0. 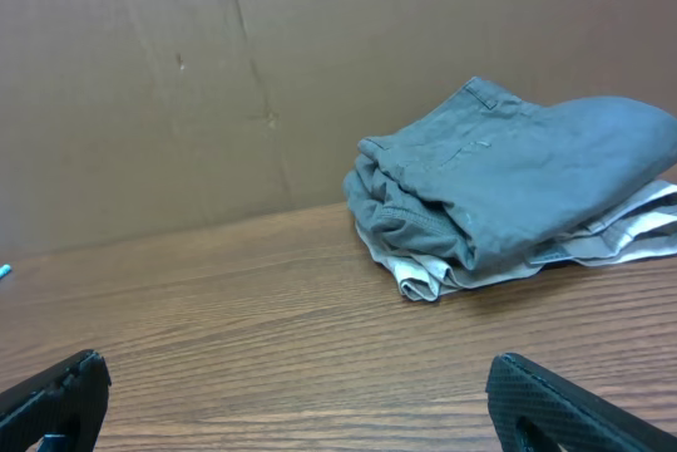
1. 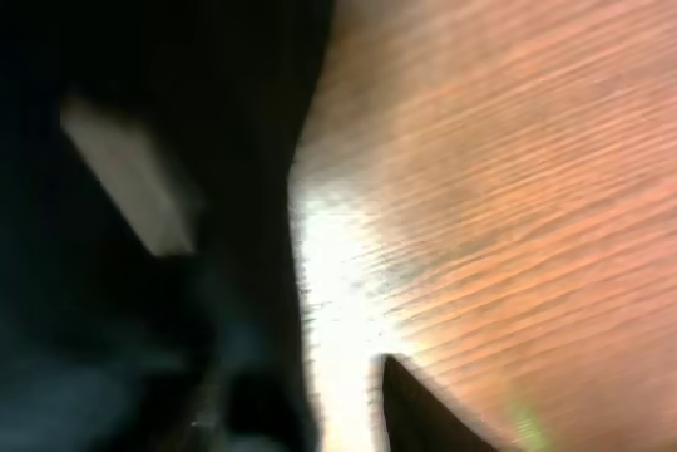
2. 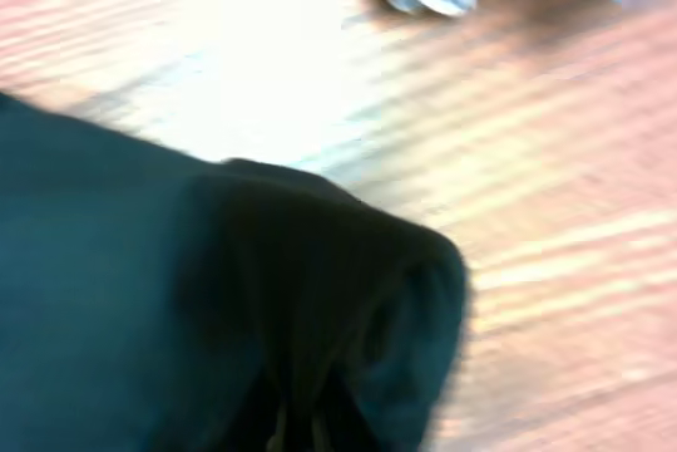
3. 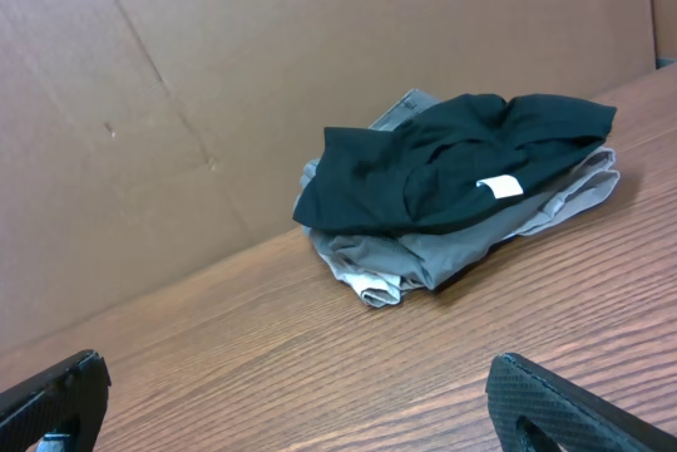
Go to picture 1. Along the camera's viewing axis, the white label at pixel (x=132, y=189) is 11.5 cm out.
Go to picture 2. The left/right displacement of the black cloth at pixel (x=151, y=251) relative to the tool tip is 6.1 cm to the left.
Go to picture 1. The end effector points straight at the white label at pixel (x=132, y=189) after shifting 4.7 cm to the left and 3.2 cm up.
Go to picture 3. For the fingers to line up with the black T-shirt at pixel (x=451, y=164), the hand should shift 14.7 cm to the right.
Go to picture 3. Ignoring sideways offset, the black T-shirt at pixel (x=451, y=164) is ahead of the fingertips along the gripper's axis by 31.4 cm.
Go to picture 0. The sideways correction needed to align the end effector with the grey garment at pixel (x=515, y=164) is 21.2 cm to the right.
